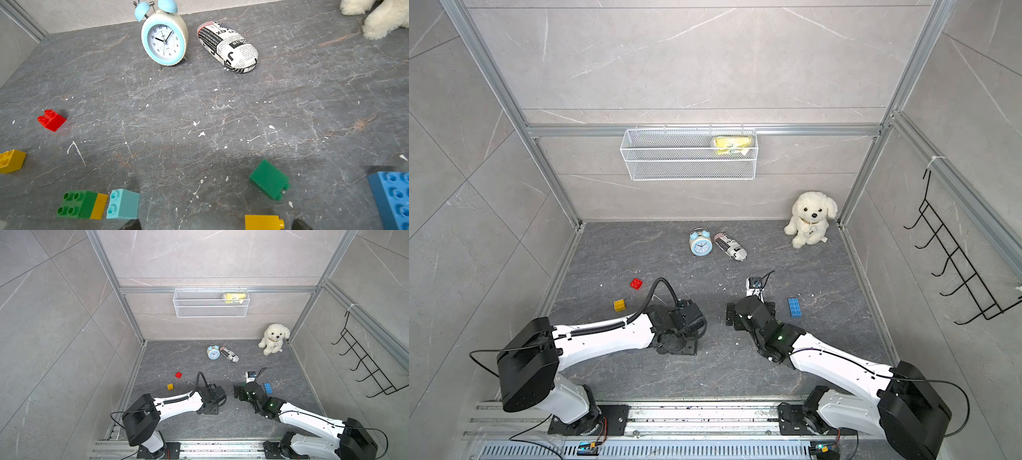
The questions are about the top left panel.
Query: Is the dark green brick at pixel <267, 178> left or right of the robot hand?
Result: right
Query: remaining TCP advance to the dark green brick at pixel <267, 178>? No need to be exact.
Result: approximately 4 in
